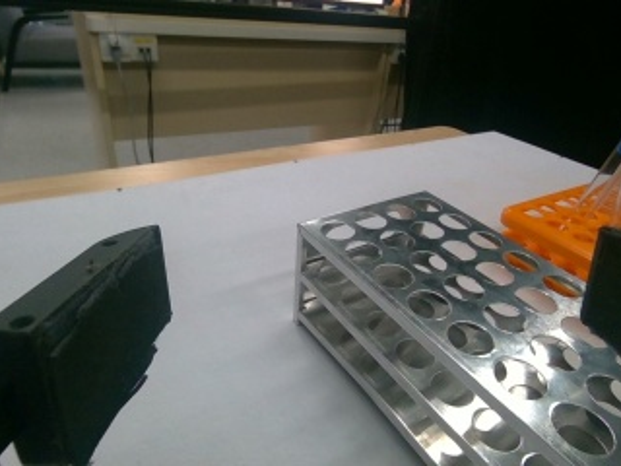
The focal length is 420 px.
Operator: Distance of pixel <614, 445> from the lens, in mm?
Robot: It's about 126 mm away.
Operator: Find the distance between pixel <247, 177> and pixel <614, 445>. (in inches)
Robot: Looks like 15.6 in.
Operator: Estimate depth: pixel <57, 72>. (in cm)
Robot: Pixel <57, 72> sits about 369.0 cm away.
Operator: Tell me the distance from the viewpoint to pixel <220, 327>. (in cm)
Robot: That's 26.1 cm.
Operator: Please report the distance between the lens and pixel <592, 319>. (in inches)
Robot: About 3.3 in from the camera.
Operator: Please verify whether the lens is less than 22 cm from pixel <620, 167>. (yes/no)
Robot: No.
